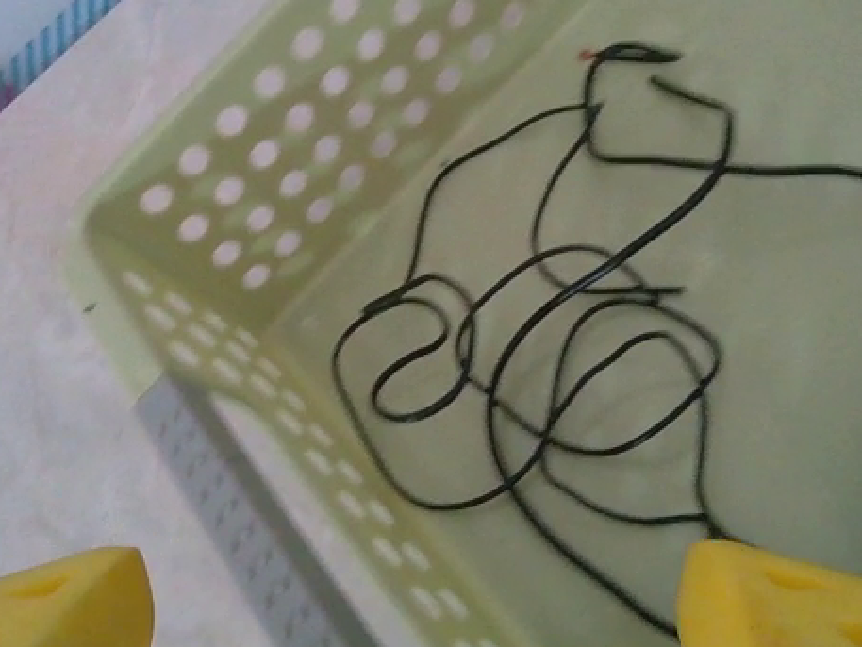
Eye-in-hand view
teleop check: sideways distance from claw to the green basket near [278, 189] (cm)? Roughly is fine. Something like 4 cm left.
How far is the grey handle strip near [249, 557] from the end effector fingertips (cm)? Roughly is fine. About 5 cm from the grey handle strip near [249, 557].
Guess how far the green basket near [278, 189] is from the lens. Give it in cm. Roughly is fine. The green basket near [278, 189] sits about 23 cm away.
